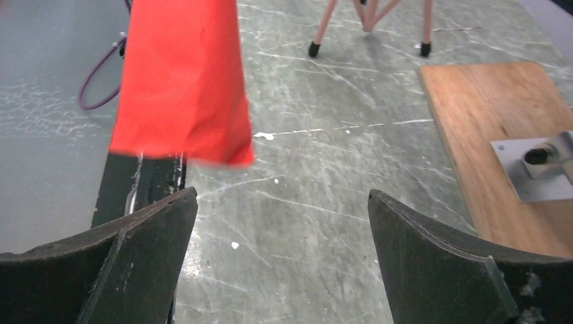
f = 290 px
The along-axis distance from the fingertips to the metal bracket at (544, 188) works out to 149 mm.
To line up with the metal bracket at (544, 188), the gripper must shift right.
